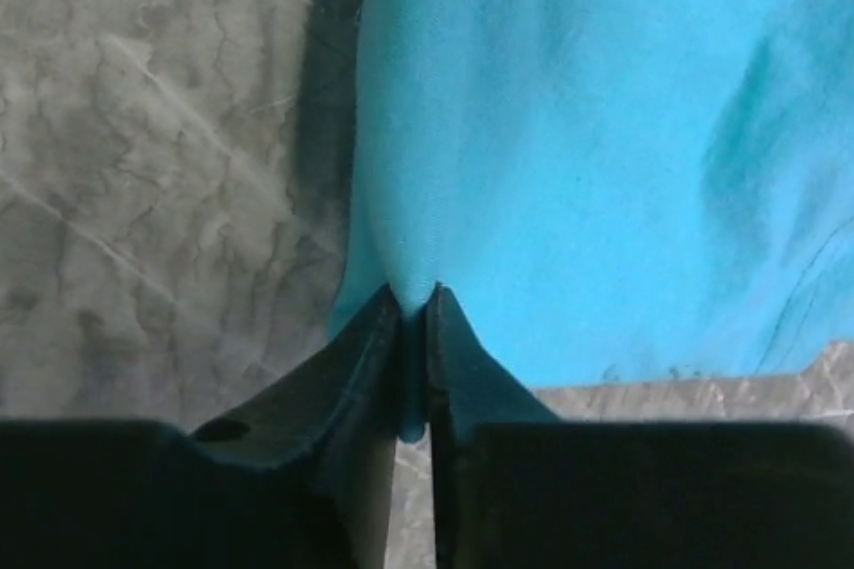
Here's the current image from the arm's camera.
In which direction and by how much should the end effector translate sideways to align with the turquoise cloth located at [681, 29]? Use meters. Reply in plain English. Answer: The left/right gap between the gripper fingers and the turquoise cloth located at [681, 29] measures 0.065 meters to the right.
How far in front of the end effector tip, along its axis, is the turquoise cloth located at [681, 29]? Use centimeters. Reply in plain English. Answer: Along the tool axis, the turquoise cloth located at [681, 29] sits beyond the tool tip by 6.6 centimeters.
